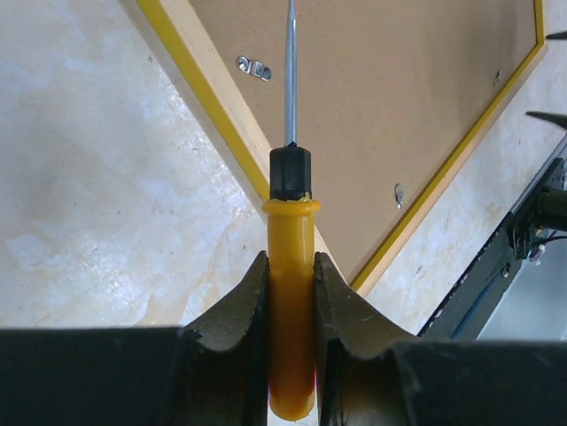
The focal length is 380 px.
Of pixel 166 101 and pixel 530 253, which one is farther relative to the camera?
pixel 530 253

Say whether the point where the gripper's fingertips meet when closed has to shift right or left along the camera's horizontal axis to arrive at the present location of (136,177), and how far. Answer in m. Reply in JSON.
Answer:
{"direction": "left", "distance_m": 0.081}

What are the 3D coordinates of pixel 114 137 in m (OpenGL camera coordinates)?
(-0.084, 0.038, -0.191)

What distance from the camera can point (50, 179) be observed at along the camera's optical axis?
0.18 metres

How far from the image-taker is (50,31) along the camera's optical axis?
16.7 cm

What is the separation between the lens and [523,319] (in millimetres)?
658

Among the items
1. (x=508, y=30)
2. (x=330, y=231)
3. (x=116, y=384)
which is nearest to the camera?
(x=116, y=384)

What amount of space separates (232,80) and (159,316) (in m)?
0.14

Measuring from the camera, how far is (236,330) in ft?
0.26

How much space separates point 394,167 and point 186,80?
7.71 inches

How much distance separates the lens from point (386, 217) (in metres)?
0.34

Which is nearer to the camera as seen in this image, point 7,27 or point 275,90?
point 7,27

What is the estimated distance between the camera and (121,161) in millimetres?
196

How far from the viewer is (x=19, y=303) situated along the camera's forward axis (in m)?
0.18

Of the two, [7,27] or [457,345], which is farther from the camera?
[7,27]

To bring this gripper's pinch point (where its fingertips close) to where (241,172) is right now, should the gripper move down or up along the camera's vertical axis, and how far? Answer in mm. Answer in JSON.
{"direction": "up", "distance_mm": 45}

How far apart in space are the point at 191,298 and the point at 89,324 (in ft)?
0.19

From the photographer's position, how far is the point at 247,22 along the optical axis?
0.22 metres

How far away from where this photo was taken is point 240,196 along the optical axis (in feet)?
0.80

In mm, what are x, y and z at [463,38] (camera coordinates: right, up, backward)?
(178, 172, -369)

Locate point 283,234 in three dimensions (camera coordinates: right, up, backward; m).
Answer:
(0.000, -0.007, -0.120)

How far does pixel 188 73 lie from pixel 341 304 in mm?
159

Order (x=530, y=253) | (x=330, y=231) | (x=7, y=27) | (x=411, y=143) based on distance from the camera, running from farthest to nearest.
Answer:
(x=530, y=253) → (x=411, y=143) → (x=330, y=231) → (x=7, y=27)

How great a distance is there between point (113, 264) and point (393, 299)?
0.913ft

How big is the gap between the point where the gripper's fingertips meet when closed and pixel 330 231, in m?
0.15

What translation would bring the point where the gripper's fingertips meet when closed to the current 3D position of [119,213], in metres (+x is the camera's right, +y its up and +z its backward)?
(-0.089, 0.019, -0.051)

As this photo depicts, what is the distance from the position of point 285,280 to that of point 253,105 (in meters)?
0.14
